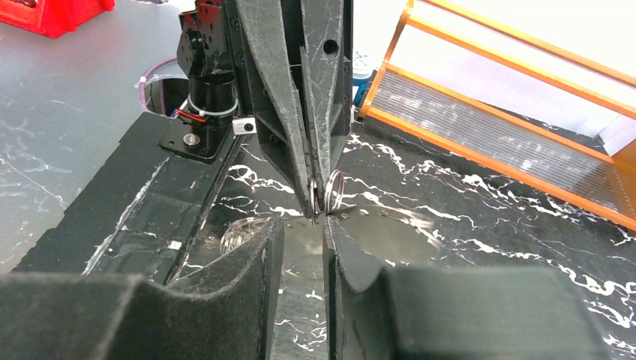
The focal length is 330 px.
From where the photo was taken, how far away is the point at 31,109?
1.267 ft

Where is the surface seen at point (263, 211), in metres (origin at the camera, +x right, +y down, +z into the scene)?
(-0.063, 0.032, 0.376)

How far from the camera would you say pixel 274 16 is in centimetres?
15.5

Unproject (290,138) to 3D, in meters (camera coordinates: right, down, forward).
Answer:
(-0.013, -0.021, 0.154)

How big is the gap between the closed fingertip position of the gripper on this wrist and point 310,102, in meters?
0.06

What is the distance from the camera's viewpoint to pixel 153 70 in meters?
0.49

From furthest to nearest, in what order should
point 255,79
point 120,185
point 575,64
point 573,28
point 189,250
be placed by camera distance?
point 573,28, point 575,64, point 120,185, point 189,250, point 255,79

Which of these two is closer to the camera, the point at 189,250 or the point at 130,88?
the point at 189,250

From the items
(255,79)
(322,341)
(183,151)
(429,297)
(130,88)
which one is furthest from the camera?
(130,88)

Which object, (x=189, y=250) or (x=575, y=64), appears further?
(x=575, y=64)

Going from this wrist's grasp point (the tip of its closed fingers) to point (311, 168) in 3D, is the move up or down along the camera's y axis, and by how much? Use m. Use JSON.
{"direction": "up", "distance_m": 0.025}

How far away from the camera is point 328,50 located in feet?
0.53

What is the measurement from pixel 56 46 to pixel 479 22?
2.136 ft

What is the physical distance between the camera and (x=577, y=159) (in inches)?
24.11

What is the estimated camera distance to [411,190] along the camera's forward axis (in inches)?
18.11

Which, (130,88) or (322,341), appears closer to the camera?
(322,341)

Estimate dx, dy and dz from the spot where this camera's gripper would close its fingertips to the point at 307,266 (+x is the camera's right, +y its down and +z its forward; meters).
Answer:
(-0.004, 0.071, 0.195)

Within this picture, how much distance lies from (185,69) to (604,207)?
64.4 centimetres

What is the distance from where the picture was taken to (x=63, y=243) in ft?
0.97

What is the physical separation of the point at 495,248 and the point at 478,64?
1.327 feet

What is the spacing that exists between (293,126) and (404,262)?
0.28 m

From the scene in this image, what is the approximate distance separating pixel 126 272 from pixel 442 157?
1.504 ft

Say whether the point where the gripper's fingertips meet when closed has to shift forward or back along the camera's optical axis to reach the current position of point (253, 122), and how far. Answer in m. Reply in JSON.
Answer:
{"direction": "forward", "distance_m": 0.064}

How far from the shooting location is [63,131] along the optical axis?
0.38 metres

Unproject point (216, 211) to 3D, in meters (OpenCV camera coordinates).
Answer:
(-0.113, 0.031, 0.360)

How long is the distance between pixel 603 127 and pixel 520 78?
0.25 meters

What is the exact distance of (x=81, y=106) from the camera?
1.340ft
